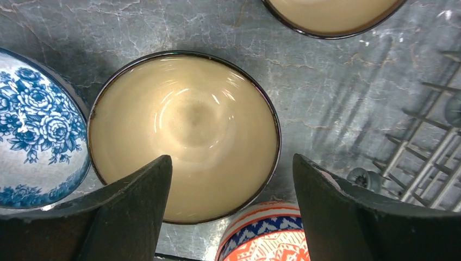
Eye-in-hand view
The lateral move that lines the hand up with the tan bowl near (183, 107) is 41 millimeters to the left.
The dish rack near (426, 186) lies roughly 258 millimeters from the fingertips.
Horizontally, the blue floral bowl near (43, 107) is offset from the gripper to the left.
Seen from the camera, the blue floral bowl near (43, 107) lies at a depth of 196 millimeters.
